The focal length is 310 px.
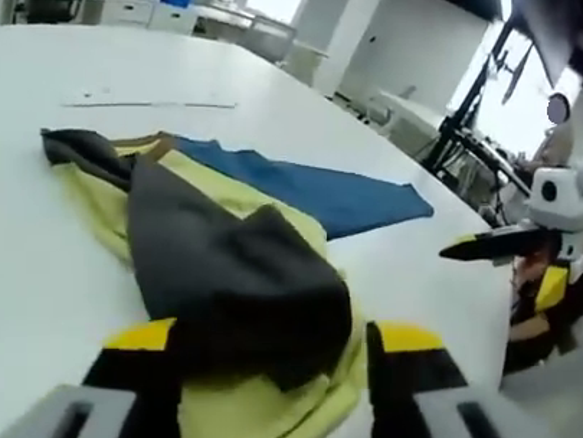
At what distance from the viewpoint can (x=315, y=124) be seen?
616 millimetres

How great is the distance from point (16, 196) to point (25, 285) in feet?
0.30

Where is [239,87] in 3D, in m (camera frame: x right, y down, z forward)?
(-0.112, -0.289, 0.614)

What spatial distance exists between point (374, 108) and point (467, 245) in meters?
3.15

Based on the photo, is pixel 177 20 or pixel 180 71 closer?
pixel 180 71

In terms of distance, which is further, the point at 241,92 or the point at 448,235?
the point at 241,92

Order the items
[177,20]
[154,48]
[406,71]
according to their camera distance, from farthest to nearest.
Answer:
[406,71] → [177,20] → [154,48]

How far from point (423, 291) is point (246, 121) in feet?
1.20

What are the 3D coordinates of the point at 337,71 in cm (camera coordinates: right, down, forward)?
(74.4, -226.3, 425.7)

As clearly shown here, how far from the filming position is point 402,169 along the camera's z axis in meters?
0.65

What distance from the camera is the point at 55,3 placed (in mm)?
1649

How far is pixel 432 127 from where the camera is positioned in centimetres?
191.6

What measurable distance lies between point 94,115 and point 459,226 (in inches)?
25.42

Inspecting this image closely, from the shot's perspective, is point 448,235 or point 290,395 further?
point 448,235

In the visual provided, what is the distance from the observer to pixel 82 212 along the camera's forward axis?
0.20m

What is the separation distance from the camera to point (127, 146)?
0.933ft

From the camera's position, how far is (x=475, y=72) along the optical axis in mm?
3671

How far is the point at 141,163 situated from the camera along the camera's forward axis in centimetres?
23.9

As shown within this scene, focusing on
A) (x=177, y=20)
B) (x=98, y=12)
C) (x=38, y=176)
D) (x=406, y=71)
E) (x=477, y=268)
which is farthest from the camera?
(x=406, y=71)

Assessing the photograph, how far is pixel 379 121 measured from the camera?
3115 mm

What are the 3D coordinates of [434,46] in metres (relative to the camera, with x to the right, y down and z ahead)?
(2.378, -2.715, 3.939)

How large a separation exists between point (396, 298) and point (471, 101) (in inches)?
33.11

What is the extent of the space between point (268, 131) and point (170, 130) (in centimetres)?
17.3
